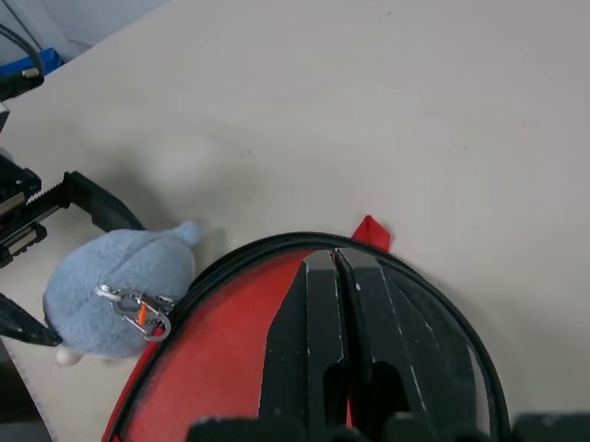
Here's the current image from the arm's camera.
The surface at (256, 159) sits 11.7 in from the camera.
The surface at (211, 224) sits 10.5 in from the camera.
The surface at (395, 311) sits 2.7 in from the camera.
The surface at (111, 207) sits 9.1 in from the camera.
